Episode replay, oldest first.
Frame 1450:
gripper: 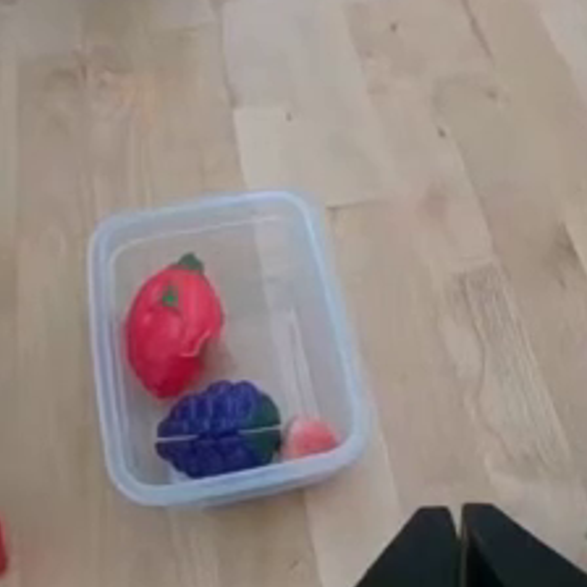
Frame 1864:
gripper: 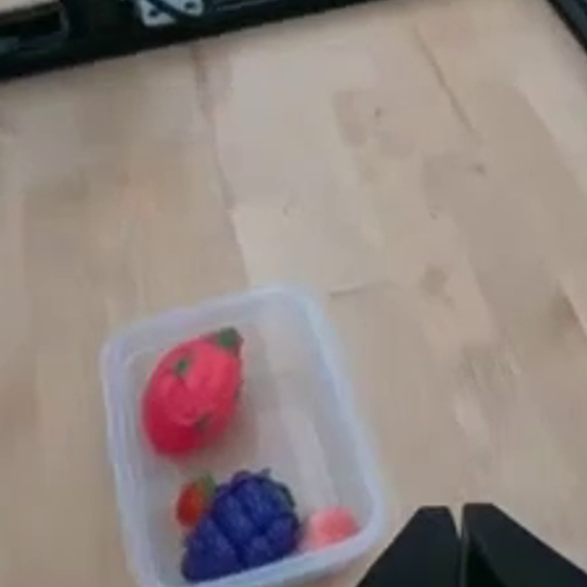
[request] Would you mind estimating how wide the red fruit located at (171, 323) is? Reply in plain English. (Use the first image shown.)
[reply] A grasp on the red fruit located at (171, 323) requires a jaw opening of about 0.046m.
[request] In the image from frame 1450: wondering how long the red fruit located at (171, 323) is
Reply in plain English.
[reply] Physically, the red fruit located at (171, 323) is about 0.071m in length.
